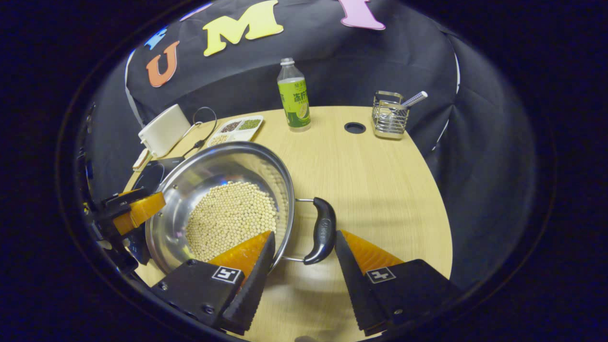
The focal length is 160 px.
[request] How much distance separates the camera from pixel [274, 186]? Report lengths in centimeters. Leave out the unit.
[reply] 22.1
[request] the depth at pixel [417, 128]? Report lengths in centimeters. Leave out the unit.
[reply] 55.7
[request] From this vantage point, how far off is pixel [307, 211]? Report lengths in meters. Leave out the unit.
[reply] 0.226
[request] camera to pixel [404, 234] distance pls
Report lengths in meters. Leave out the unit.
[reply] 0.168
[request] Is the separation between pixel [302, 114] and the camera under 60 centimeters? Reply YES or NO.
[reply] YES
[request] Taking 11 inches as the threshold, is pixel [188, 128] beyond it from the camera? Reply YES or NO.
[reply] YES
